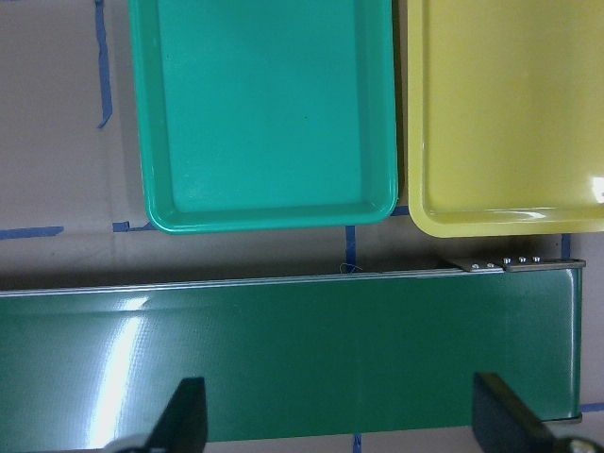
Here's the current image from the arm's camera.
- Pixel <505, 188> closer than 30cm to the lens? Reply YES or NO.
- NO
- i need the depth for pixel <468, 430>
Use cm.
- I'd say 49.4cm.
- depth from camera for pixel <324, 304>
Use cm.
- That's 40.3cm.
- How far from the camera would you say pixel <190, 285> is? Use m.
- It's roughly 0.400m from the lens.
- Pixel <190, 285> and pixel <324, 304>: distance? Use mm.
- Around 124mm, point to point.
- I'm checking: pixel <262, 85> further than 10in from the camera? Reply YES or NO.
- YES
